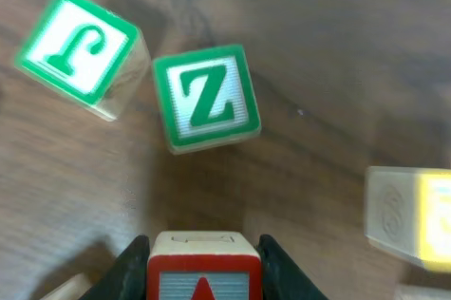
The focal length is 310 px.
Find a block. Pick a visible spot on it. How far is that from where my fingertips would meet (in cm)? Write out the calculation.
Where the fingertips would meet: pixel (196, 254), depth ≈ 9.5 cm
Block: pixel (208, 103), depth ≈ 9.7 cm
Forward = object depth - fingertip depth = 9.7 - 9.5 = 0.2 cm
Right of the fingertips ≈ 0.4 cm
Down from the fingertips ≈ -4.7 cm
Distance = √(forward² + right² + down²) = √(0.2² + 0.4² + (-4.7)²) = 4.7 cm
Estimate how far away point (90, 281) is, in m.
0.122
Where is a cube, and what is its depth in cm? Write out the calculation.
Position in the image: (203, 277)
Edge pixels: (147, 273), (260, 273)
Apparent size = 260 - 147 = 113 px
Actual size ≈ 2.7 cm
Depth = focal length · actual size / apparent size = 310 · 2.7 / 113 = 7.4 cm
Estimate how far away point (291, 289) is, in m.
0.064
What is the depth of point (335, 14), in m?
0.133
